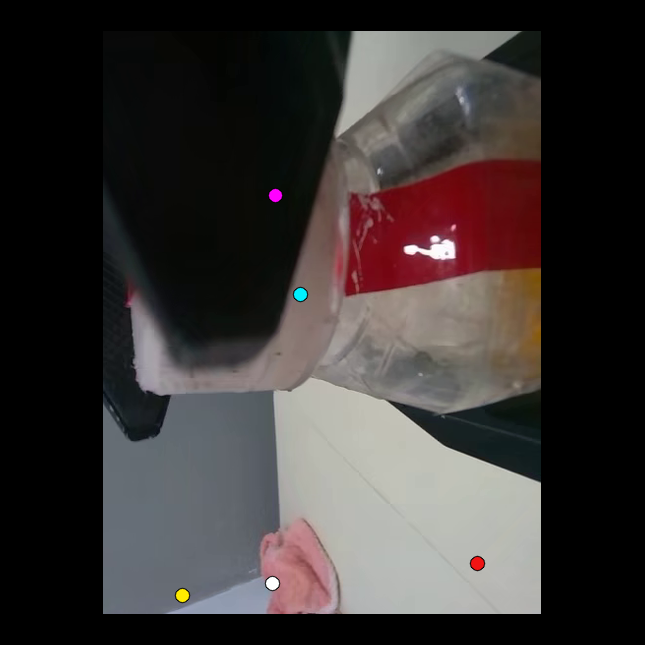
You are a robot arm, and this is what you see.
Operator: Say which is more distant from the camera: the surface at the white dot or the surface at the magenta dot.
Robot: The surface at the white dot
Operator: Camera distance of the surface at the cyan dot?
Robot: Roughly 6.5 centimetres
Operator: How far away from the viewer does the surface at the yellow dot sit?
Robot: Roughly 66.5 centimetres
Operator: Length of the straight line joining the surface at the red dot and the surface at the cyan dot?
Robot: Roughly 26.3 centimetres
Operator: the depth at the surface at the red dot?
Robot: Roughly 24.7 centimetres
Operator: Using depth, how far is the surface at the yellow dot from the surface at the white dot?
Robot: Roughly 24.1 centimetres
